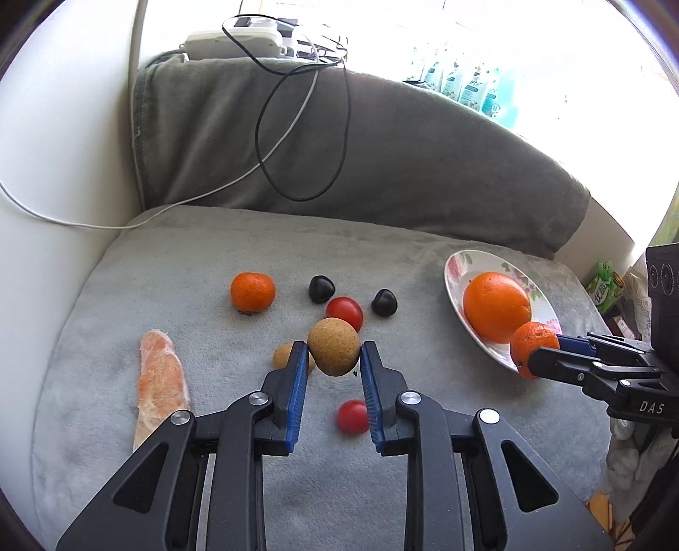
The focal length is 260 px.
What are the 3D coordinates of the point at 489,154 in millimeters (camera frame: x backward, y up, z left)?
(-294, 183, -223)

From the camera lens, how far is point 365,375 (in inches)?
3.85

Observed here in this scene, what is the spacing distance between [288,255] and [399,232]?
15.9cm

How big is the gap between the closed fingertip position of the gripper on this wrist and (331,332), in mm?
21

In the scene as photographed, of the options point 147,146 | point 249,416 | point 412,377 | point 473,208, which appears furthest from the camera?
point 473,208

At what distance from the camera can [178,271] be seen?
0.714 feet

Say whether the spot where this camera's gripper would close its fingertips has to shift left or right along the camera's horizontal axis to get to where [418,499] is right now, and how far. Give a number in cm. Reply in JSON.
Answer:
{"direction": "right", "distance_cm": 1.9}

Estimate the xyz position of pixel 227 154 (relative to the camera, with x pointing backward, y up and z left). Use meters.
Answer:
(-0.268, 0.153, 0.129)

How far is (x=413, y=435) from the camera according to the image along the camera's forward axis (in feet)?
0.215

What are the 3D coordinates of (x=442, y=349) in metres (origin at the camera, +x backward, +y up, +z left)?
(-0.218, -0.061, -0.098)

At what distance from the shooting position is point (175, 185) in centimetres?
28.0

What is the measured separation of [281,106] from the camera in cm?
23.7

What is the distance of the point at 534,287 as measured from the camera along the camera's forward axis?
0.274m

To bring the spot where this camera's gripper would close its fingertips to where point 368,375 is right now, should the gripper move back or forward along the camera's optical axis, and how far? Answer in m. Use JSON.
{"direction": "back", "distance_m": 0.036}

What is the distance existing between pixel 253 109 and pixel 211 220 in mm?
138

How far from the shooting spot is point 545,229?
0.392 metres

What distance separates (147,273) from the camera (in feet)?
0.677

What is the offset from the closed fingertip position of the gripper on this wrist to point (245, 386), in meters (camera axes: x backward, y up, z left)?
(-0.032, -0.037, 0.061)

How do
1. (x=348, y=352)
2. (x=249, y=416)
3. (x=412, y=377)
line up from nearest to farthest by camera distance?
1. (x=249, y=416)
2. (x=348, y=352)
3. (x=412, y=377)

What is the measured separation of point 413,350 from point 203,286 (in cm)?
19.2

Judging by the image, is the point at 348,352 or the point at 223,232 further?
the point at 223,232

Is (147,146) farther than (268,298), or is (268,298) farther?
(147,146)

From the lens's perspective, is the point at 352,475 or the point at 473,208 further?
the point at 473,208

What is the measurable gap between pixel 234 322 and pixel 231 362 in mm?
36

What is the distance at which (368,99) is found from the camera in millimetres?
240

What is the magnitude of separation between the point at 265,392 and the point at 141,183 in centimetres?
34.2

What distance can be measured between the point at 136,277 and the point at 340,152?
0.265m
